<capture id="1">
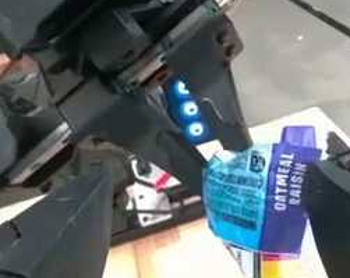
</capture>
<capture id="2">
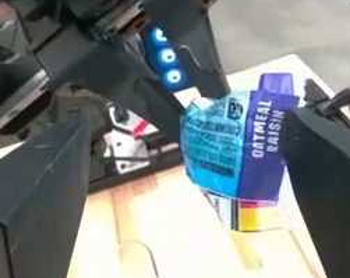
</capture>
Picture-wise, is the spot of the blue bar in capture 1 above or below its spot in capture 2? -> below
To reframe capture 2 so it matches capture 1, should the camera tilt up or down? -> up
